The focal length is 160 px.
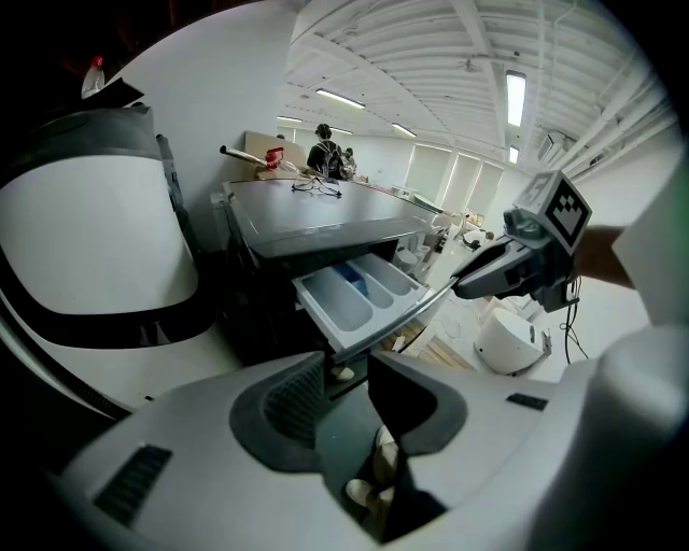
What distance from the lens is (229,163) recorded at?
976 mm

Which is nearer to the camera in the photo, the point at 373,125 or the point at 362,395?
the point at 362,395

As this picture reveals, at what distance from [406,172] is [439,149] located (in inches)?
58.27

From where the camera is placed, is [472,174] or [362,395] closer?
[362,395]

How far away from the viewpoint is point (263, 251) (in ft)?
0.519

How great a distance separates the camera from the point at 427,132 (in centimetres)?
373.8

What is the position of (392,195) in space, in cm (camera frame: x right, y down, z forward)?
(20.2, -33.8, 63.6)

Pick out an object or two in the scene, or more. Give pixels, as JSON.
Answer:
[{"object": "drawer", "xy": [360, 297]}]

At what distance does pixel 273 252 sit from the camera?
0.159 meters

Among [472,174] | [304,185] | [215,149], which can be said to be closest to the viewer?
[304,185]

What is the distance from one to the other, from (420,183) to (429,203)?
0.932 m

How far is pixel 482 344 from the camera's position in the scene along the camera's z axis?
1.299 meters

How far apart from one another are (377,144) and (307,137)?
274.2cm

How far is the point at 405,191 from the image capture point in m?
5.366

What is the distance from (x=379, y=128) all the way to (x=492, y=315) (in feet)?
21.222

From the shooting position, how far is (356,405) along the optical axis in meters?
0.729

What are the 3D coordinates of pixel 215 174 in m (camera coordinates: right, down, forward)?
(-1.015, -0.786, 0.952)

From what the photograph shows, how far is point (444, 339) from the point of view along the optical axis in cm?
148.0
